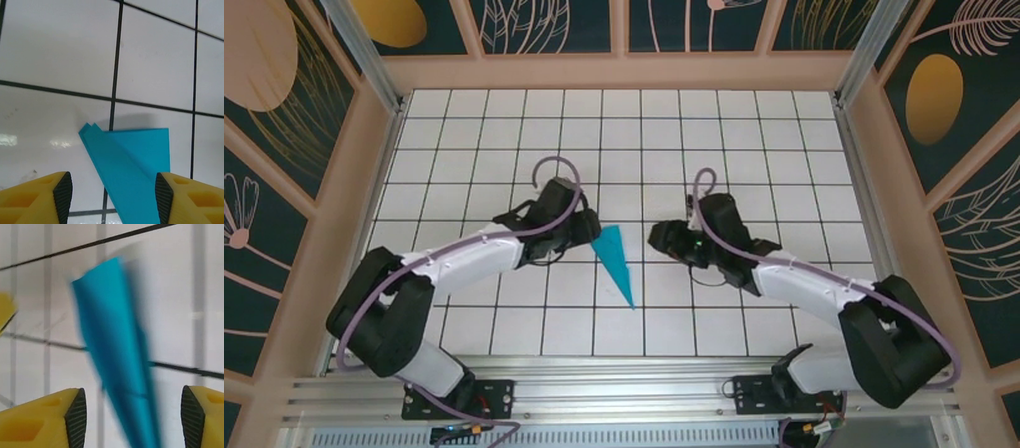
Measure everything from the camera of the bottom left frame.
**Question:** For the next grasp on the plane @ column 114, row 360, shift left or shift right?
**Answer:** left

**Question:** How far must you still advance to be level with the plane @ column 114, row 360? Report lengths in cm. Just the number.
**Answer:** 10.5

